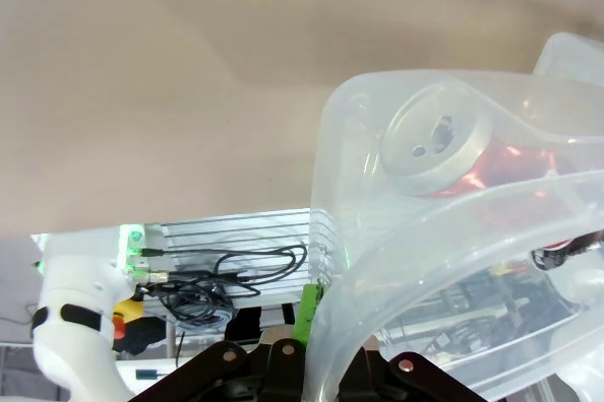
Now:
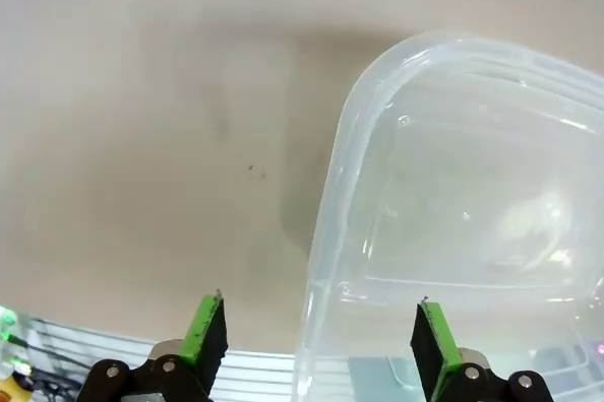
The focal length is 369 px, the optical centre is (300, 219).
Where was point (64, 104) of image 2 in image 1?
[365, 30]
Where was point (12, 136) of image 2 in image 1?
[299, 54]
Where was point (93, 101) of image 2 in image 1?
[392, 30]
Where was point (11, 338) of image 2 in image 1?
[143, 251]
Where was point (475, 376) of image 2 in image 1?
on the gripper
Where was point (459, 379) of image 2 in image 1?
on the gripper
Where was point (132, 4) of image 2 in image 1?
out of view
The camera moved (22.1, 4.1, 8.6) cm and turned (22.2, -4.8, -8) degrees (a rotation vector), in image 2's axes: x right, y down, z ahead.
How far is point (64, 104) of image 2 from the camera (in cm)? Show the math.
In image 1: (365, 30)
Lens distortion: too large to triangulate
Estimated depth ≈ 18.1 cm
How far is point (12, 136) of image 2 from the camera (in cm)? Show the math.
In image 1: (299, 54)
Lens distortion: too large to triangulate
Estimated depth ≈ 18.7 cm
